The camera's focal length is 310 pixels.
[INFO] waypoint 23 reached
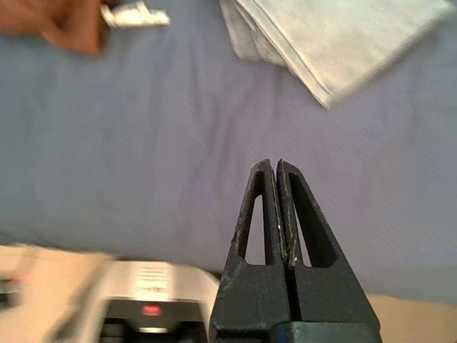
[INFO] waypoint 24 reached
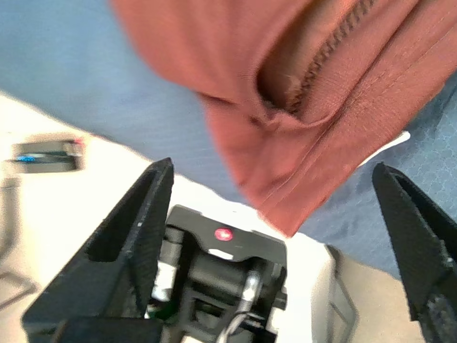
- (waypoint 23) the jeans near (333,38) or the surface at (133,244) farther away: the surface at (133,244)
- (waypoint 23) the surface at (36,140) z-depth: 0.474 meters
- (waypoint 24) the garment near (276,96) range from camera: 0.176 meters
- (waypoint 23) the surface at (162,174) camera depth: 0.417 meters
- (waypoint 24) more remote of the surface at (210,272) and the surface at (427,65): the surface at (210,272)
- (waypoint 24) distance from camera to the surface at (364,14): 0.143 meters
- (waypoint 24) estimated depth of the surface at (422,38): 0.135 meters
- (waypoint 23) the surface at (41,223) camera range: 0.469 meters
